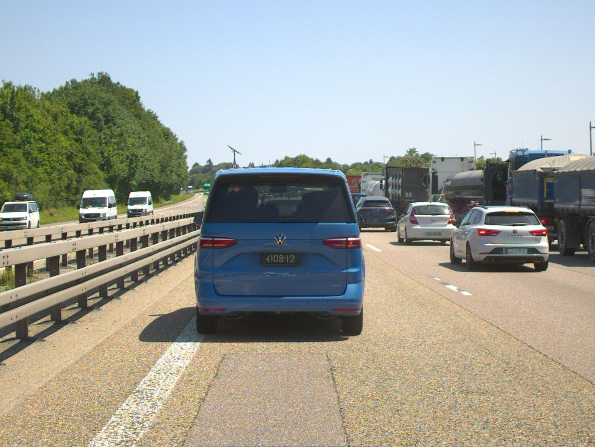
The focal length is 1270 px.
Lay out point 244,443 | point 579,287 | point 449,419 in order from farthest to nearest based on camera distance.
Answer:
point 579,287, point 449,419, point 244,443

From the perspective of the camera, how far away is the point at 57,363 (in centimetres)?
1187

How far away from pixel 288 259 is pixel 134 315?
407 cm

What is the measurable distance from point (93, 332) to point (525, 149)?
3211cm

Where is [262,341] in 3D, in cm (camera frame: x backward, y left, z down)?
(-1379, 38, 126)

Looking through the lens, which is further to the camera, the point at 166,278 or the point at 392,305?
the point at 166,278

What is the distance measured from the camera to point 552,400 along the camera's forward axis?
9.82 meters

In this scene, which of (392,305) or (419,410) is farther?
(392,305)

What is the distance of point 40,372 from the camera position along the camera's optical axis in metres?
11.2

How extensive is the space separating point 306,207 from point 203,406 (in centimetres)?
431

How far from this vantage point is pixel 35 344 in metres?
13.3

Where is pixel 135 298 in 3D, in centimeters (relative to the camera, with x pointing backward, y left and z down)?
(-1961, 250, 114)

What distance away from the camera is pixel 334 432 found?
8352 millimetres

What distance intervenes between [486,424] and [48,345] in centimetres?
594

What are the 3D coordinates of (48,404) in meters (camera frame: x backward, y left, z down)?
(-9.43, 1.84, 1.33)

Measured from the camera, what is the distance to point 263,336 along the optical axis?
1419 cm

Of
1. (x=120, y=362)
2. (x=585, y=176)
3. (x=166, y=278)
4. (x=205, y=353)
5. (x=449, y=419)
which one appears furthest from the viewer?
(x=585, y=176)

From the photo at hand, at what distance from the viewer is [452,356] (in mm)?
12562

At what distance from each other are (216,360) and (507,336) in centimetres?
391

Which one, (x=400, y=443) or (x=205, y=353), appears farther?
(x=205, y=353)

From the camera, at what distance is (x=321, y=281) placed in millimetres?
13412

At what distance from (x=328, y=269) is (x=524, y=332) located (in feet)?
9.25

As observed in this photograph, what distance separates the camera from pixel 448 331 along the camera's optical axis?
15.0m
